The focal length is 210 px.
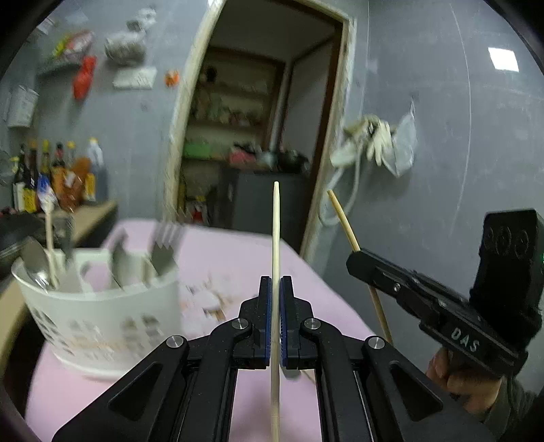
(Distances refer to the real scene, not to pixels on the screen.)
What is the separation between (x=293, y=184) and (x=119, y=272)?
4.198ft

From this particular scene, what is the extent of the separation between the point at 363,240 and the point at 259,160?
98.2cm

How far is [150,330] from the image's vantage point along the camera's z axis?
5.49 inches

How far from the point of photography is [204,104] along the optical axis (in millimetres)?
1698

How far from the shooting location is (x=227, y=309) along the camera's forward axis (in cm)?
29.8

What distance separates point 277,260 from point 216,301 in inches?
8.42

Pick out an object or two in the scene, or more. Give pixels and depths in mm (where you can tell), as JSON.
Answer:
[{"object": "white slotted utensil holder", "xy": [99, 316]}, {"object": "open doorway", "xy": [258, 136], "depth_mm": 2062}, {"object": "pink cloth", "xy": [238, 252], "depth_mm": 478}, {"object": "pale wooden chopstick", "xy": [275, 238], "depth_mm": 148}]

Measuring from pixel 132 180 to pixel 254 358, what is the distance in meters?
0.85

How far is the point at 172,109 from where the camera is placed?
0.64m

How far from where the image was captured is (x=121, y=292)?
0.11 meters

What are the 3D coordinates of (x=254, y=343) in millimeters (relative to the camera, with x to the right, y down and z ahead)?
(-7, 44, 72)

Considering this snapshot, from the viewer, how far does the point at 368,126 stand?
772 mm

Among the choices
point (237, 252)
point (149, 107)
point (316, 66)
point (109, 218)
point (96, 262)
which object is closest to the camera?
point (96, 262)

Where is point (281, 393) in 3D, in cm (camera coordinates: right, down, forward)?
(0.9, 18.0, 17.8)

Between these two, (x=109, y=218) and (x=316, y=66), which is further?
(x=316, y=66)

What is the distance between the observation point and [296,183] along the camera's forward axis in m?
1.37

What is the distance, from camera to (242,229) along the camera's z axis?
4.312 ft

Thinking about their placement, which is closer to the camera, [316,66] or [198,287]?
[198,287]
